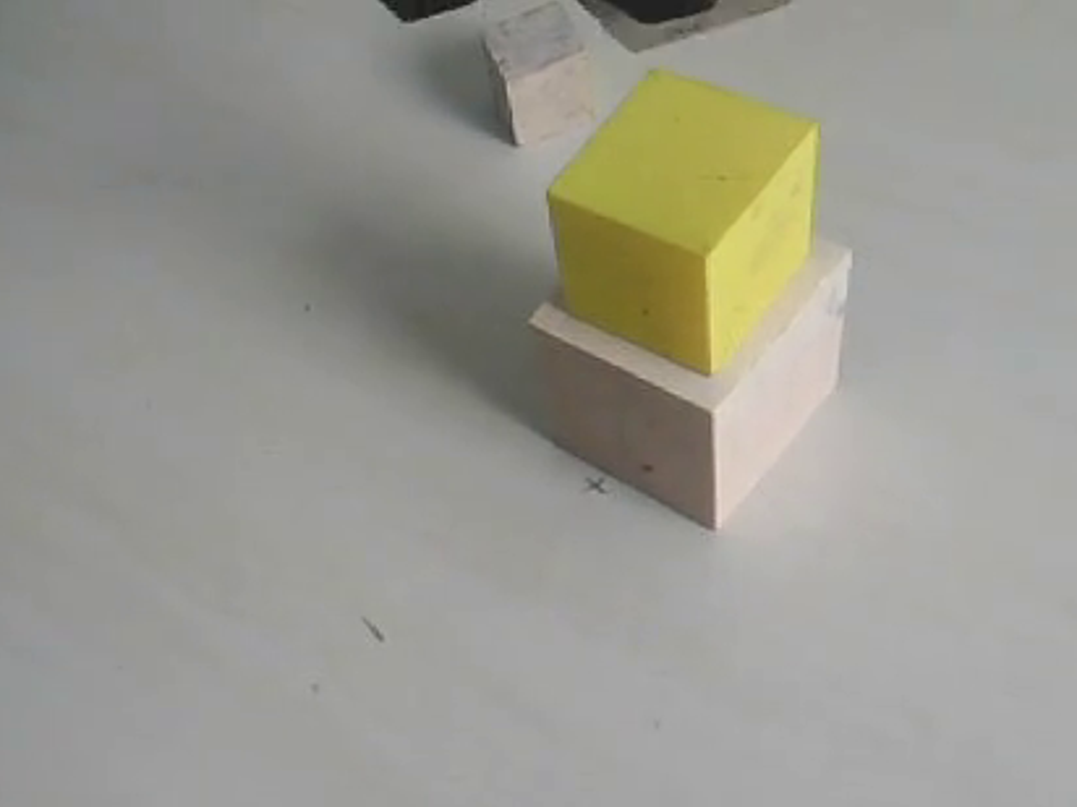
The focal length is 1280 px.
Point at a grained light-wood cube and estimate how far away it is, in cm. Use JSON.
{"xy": [688, 440], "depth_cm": 45.2}
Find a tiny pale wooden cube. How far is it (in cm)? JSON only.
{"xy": [539, 56], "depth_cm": 58.8}
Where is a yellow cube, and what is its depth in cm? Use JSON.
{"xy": [683, 207], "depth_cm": 39.1}
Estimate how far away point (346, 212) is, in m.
0.620
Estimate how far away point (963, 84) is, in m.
0.575
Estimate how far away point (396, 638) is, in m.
0.502
